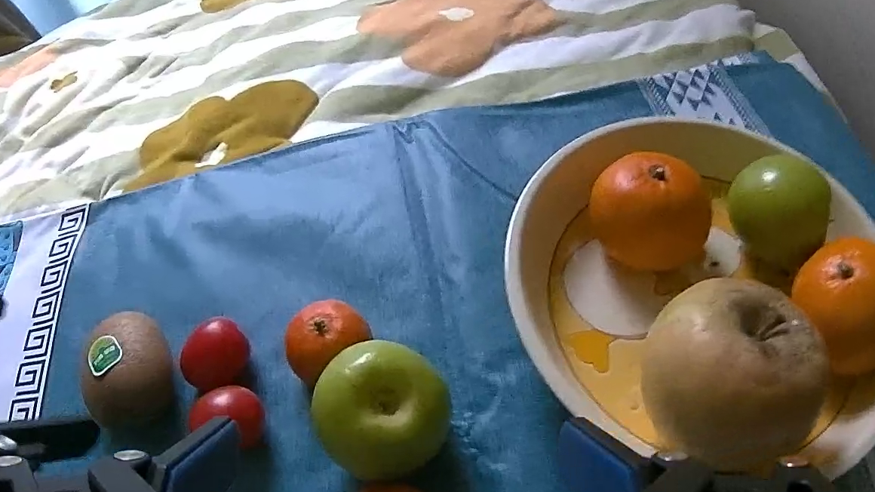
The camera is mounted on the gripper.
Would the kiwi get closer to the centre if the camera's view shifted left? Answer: yes
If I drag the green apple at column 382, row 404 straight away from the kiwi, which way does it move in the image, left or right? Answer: right
